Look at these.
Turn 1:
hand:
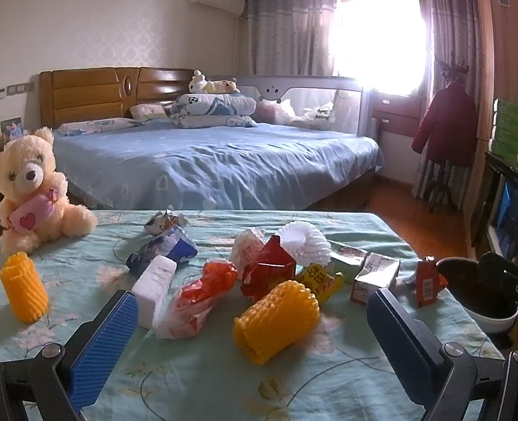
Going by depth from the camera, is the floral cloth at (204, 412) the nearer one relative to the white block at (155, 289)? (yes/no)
yes
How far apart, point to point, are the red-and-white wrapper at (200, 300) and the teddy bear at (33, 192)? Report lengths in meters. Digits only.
0.340
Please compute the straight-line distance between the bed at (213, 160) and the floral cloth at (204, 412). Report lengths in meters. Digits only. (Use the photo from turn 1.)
0.642
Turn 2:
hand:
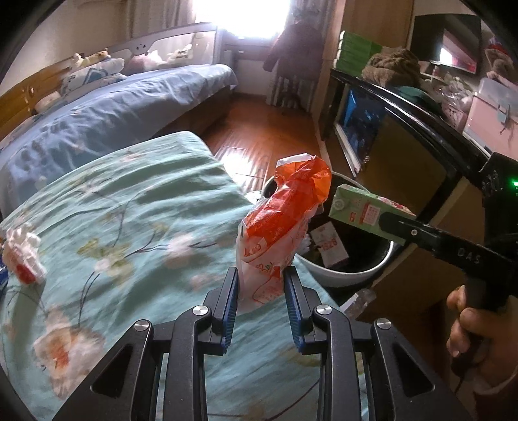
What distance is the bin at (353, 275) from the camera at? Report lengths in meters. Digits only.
0.189
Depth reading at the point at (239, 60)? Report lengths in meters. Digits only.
1.811
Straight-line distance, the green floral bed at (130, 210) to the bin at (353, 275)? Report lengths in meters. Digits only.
0.257
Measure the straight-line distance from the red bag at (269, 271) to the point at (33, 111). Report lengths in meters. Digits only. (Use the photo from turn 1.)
2.381
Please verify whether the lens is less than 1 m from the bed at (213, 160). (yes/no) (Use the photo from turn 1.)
yes
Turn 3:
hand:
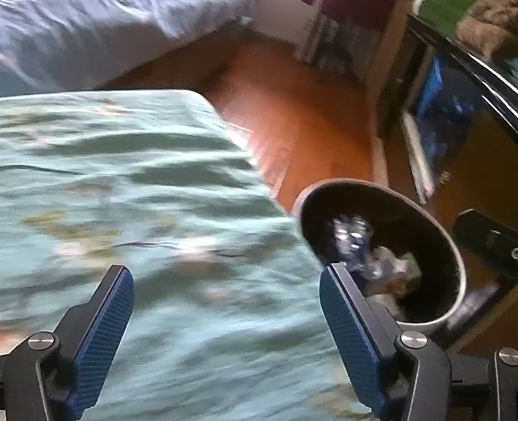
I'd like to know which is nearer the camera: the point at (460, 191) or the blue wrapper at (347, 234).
blue wrapper at (347, 234)
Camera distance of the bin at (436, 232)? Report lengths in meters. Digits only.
0.386
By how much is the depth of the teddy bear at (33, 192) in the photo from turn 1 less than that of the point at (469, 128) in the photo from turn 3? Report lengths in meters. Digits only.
0.265
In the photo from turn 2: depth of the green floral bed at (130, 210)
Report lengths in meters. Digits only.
0.195
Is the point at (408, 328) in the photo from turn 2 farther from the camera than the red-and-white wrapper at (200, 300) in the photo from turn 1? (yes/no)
yes
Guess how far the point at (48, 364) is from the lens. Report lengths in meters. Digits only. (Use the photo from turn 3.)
0.065
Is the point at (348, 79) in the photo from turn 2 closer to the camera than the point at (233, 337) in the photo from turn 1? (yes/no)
no
